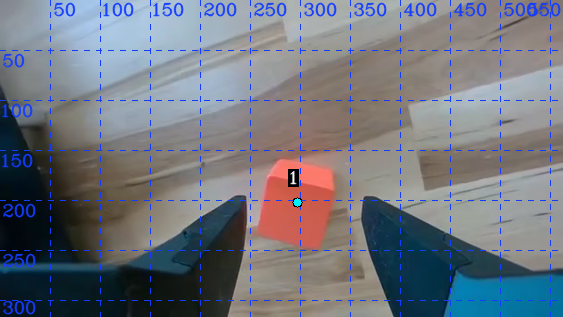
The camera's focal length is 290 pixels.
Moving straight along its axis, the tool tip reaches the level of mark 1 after 14 mm.
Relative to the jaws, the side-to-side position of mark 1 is 4 mm to the left.
